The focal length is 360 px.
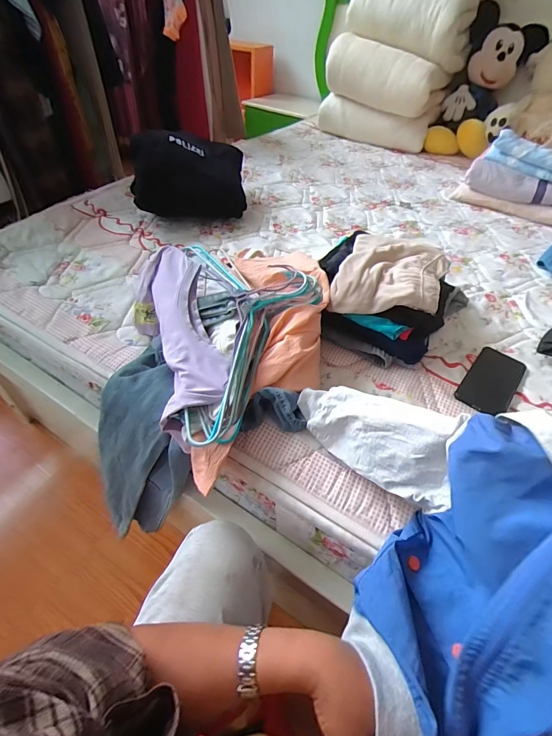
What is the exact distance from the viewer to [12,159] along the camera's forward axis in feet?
2.772

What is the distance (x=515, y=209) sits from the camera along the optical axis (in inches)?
43.42

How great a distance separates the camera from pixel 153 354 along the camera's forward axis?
55.7 centimetres

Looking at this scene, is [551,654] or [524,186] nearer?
[551,654]

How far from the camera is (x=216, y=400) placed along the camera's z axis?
0.483 metres

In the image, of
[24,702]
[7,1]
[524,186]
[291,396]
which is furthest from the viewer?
[524,186]

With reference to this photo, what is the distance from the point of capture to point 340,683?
30.9cm

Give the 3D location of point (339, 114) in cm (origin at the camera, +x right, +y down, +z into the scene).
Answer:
(24.7, -98.3, 140.1)

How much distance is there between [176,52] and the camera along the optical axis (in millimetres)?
1151

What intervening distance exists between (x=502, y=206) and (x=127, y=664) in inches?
54.12

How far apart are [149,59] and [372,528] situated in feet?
4.626

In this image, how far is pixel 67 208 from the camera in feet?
2.551

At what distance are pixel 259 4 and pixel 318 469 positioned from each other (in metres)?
2.214

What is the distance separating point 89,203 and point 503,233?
1083mm

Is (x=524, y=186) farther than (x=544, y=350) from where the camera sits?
Yes

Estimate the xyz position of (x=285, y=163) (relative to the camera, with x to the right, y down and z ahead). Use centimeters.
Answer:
(3.0, -68.2, 120.1)

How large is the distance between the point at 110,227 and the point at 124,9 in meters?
0.862

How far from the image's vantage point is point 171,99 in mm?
1171

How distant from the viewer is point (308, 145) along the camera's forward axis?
1.335 m

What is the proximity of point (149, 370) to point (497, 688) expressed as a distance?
0.524m

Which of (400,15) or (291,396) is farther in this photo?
(400,15)

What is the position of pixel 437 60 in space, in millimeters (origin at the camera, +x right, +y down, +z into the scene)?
(570, -1084, 1271)

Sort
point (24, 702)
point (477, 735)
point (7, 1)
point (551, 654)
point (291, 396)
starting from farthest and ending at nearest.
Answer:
point (7, 1)
point (291, 396)
point (477, 735)
point (551, 654)
point (24, 702)
